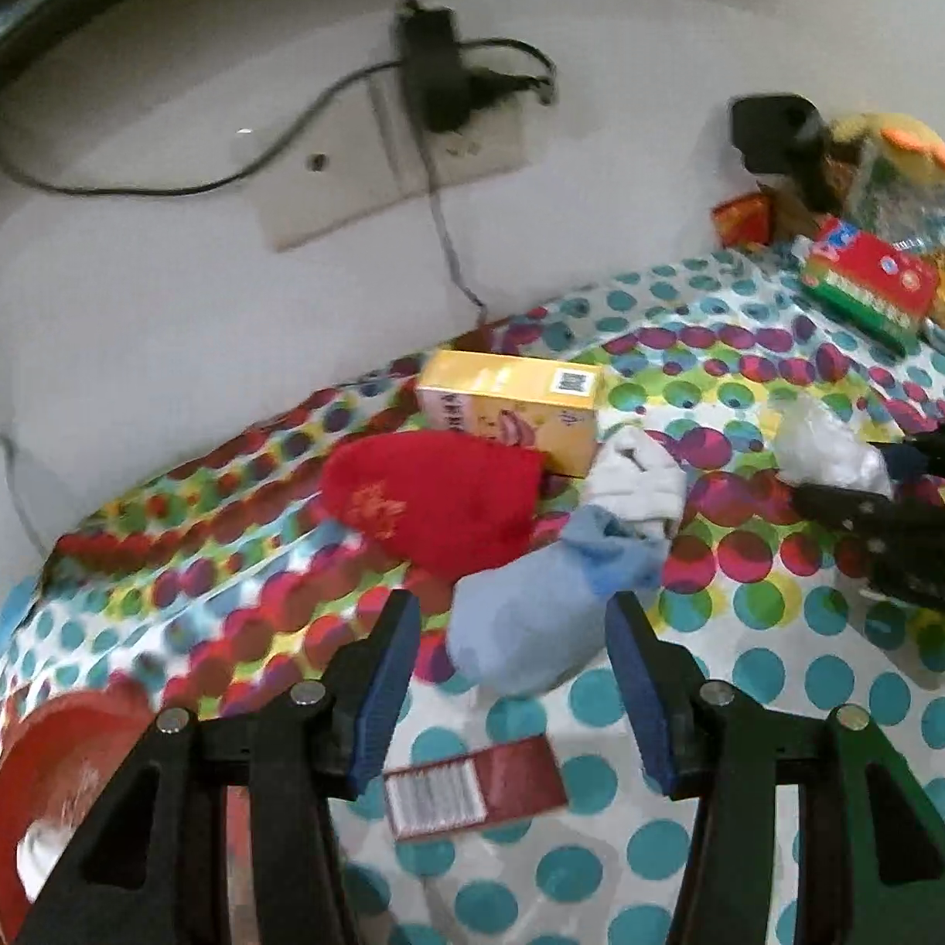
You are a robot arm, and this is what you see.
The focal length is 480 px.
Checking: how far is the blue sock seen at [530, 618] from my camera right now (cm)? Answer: Approx. 14.9 centimetres
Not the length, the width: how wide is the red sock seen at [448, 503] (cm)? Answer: Approx. 6.2 centimetres
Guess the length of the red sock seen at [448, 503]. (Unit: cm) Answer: Approx. 9.9 centimetres
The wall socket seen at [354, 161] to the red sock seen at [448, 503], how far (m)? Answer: Approx. 0.202 metres
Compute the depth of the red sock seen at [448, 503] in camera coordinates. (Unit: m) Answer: Approx. 0.200 metres
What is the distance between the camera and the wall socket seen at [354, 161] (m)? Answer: Approx. 0.218 metres
